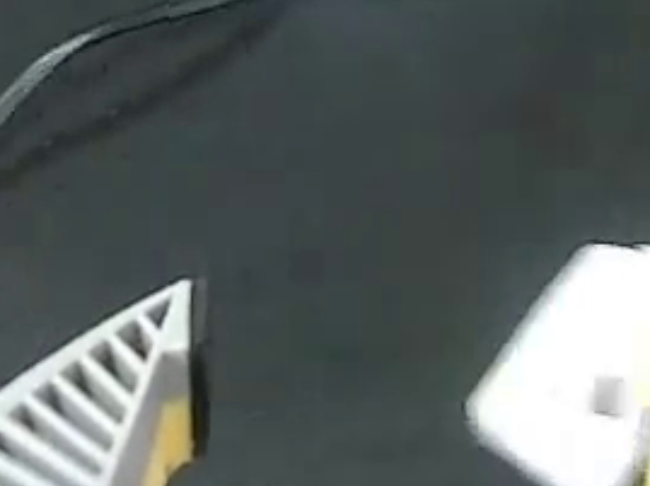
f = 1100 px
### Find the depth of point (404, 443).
9.5 in

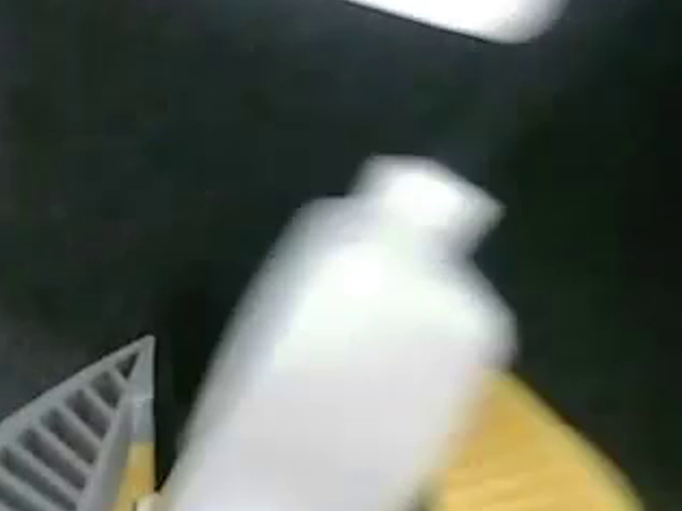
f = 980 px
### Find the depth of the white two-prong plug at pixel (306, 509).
4.0 in

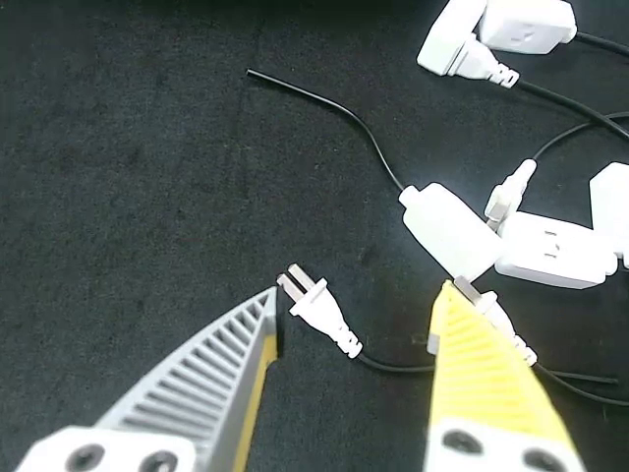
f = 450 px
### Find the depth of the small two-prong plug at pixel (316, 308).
8.6 in

